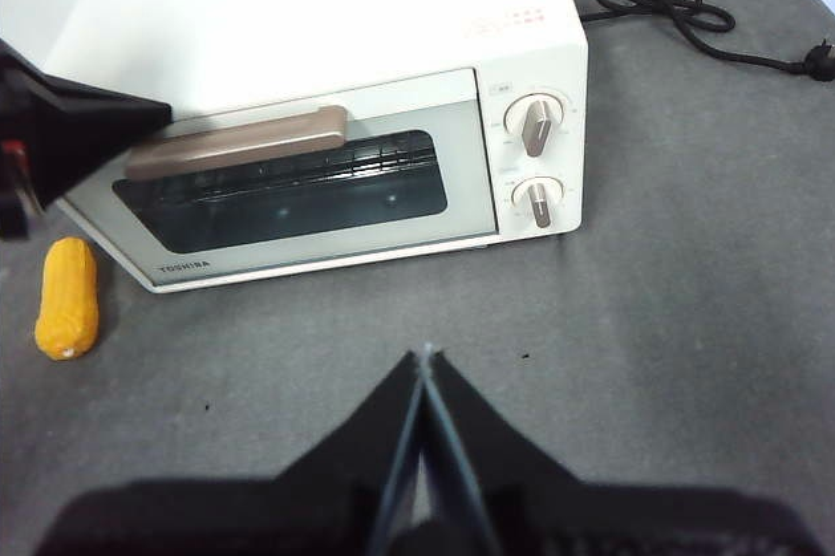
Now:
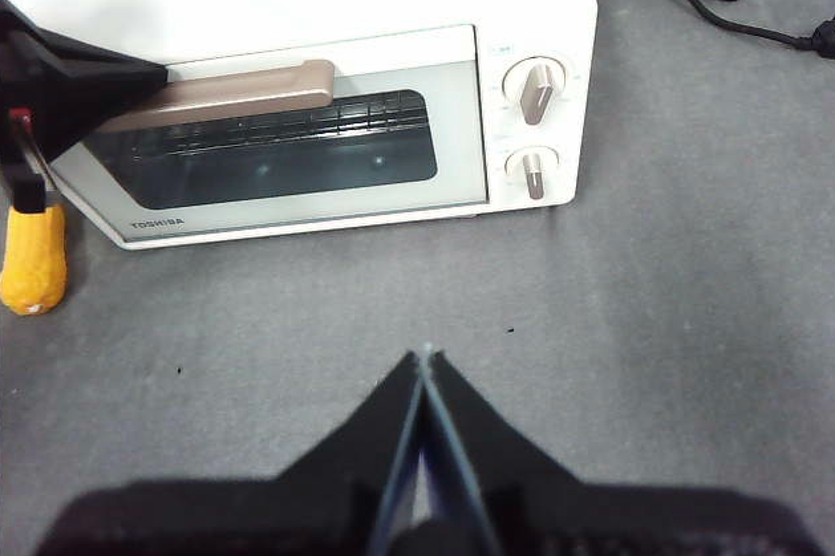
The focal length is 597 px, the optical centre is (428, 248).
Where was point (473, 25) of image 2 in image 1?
[473, 68]
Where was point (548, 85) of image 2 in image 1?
[547, 119]
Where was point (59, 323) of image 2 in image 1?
[91, 366]
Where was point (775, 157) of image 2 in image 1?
[776, 178]
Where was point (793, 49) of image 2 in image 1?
[786, 74]
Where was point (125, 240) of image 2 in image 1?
[154, 284]
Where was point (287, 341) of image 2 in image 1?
[309, 375]
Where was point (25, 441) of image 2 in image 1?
[61, 481]
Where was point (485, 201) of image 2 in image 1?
[495, 231]
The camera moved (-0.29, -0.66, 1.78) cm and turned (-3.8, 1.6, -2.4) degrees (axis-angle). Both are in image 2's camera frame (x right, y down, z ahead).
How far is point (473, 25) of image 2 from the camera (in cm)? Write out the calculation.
Same point in image 1: (473, 68)
Lens distortion: small
With the camera's turn undone = (473, 68) rotated by (3.8, -1.6, 2.4) degrees = (466, 26)
Parallax in x = 466 - 473 = -7 px, too small to triangulate
Depth by eye ≈ 31.6 cm
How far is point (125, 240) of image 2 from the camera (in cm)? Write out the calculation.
Same point in image 1: (154, 284)
Lens distortion: small
With the camera's turn undone = (154, 284) rotated by (3.8, -1.6, 2.4) degrees = (133, 233)
Parallax in x = 133 - 125 = 8 px, too small to triangulate
Depth by eye ≈ 47.2 cm
